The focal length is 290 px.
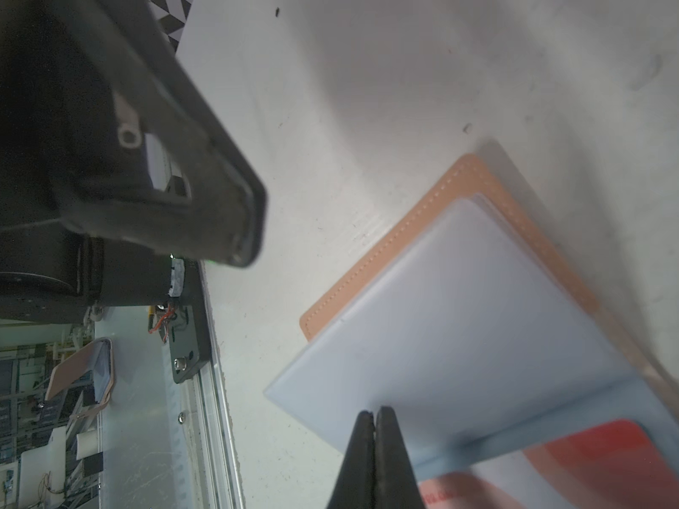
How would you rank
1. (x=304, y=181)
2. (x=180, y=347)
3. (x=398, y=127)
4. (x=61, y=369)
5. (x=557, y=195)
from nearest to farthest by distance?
(x=557, y=195) < (x=398, y=127) < (x=304, y=181) < (x=180, y=347) < (x=61, y=369)

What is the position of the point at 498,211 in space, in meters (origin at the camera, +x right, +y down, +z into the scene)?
(0.051, -0.013, 0.090)

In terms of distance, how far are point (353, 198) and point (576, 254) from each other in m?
0.088

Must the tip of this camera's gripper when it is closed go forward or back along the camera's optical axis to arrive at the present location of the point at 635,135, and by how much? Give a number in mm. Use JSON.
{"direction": "back", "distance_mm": 19}

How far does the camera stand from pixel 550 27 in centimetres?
9.0

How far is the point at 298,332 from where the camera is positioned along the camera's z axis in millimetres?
160

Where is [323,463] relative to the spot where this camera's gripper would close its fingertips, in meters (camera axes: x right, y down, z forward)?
(-0.017, 0.047, 0.051)

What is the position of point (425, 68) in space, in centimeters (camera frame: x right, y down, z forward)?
(3.6, -7.2, 11.9)

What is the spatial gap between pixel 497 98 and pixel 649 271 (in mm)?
66

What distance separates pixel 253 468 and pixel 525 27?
0.252 meters

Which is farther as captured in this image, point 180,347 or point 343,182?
point 180,347

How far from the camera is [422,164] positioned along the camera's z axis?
0.377 ft

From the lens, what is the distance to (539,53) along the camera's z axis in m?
0.091

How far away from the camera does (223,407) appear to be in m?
0.219

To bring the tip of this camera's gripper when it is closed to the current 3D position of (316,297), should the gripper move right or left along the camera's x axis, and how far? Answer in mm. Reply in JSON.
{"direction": "left", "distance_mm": 21}

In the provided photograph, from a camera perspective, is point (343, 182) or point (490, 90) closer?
point (490, 90)

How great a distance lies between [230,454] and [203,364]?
0.073m

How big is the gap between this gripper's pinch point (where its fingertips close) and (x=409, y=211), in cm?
7.7

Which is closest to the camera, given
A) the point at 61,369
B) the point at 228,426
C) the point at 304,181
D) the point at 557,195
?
the point at 557,195

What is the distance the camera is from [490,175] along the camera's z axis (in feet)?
0.317

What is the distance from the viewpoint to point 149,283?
263mm

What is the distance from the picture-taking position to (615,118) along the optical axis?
0.252 ft

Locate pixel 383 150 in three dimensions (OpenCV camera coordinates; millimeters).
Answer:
(21, -43, 129)

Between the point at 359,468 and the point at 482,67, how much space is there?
0.126 metres

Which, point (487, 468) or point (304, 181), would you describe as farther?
point (304, 181)

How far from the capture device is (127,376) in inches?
16.36

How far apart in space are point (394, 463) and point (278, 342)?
0.116m
